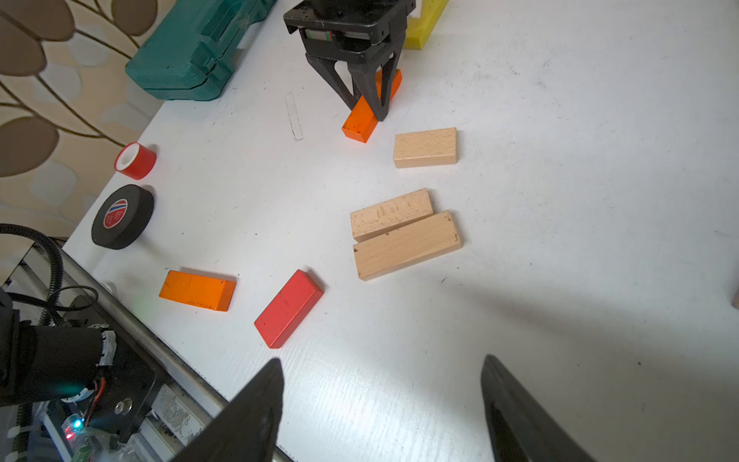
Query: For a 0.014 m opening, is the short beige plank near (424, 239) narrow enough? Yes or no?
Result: no
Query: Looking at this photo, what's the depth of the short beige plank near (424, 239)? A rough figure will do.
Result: 0.22 m
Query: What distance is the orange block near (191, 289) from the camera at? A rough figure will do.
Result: 0.29 m
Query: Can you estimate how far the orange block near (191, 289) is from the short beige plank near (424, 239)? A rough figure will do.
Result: 0.26 m
